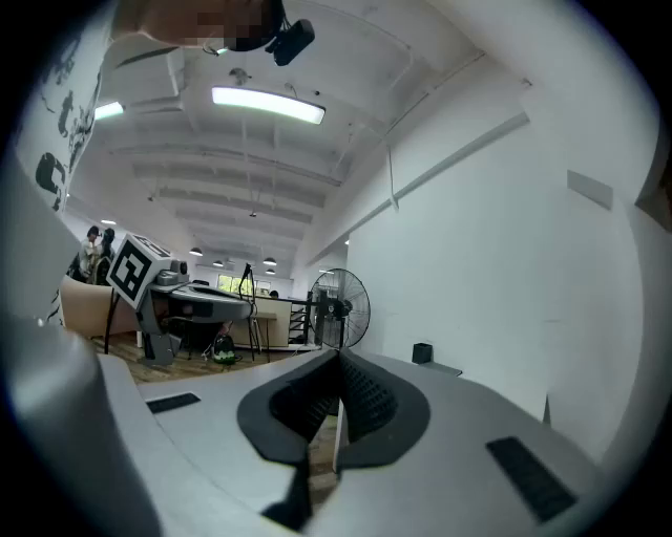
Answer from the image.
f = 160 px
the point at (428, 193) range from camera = 4 ft
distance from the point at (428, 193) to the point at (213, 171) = 15 ft
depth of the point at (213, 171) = 9 ft
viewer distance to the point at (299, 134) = 7 ft
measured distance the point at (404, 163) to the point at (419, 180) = 1 ft
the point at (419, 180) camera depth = 4 ft
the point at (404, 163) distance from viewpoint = 4 ft
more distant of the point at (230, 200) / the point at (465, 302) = The point at (230, 200)
